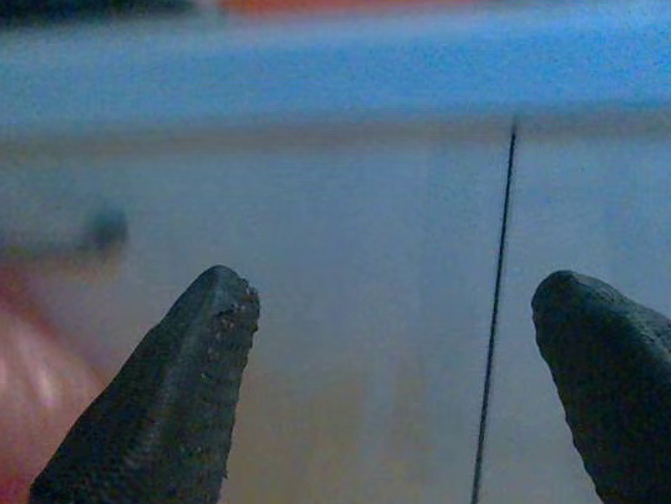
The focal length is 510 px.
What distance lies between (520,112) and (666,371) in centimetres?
16.6

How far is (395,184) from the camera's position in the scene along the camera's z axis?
240mm

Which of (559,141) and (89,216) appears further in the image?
(89,216)

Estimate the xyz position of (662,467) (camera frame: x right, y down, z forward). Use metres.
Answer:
(0.042, 0.028, 0.062)

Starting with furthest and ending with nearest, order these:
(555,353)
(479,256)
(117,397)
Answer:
(479,256) > (555,353) > (117,397)

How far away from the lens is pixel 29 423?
0.27 meters

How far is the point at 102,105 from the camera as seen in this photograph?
9.34 inches

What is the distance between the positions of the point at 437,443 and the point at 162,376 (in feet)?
0.97

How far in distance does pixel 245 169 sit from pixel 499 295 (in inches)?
5.76

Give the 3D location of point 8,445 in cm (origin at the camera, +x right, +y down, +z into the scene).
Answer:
(-16.9, 10.0, 26.3)

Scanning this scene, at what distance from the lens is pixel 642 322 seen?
2.91 inches

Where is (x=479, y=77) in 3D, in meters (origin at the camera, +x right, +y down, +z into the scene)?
(0.059, -0.071, 0.207)

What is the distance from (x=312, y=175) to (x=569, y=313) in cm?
16.9

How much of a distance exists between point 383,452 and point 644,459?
29.7cm

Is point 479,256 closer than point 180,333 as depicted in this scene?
No

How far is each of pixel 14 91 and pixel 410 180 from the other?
19.0cm

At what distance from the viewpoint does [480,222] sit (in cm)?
24.6

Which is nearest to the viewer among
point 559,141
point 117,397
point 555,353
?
point 117,397

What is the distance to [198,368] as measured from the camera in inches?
2.95

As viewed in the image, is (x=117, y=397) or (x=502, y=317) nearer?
(x=117, y=397)

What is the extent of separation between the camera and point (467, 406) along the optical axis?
307mm

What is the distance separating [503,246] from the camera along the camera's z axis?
0.25 meters

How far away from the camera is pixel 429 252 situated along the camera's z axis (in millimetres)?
259
